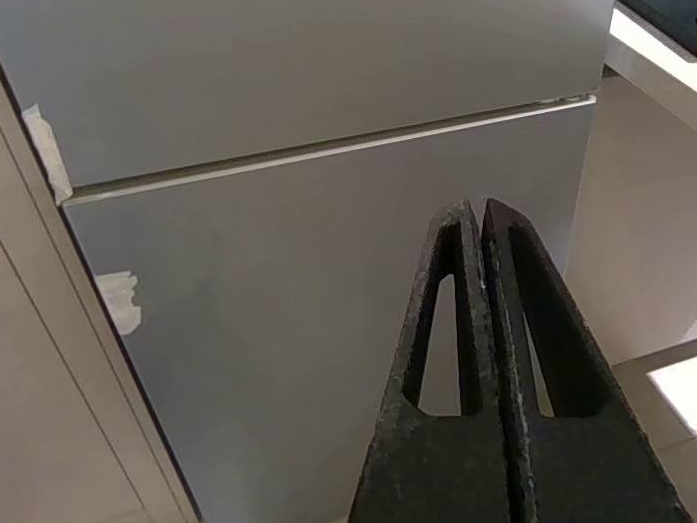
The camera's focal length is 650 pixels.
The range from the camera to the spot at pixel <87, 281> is 84 cm.
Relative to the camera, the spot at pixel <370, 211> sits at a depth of 76 cm.
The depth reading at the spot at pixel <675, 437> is 121 cm.
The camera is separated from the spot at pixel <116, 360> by 94 cm.
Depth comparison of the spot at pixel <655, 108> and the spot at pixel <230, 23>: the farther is the spot at pixel <655, 108>.
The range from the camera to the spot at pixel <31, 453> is 101 cm.
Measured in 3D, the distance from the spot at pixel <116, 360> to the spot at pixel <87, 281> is 15 cm.
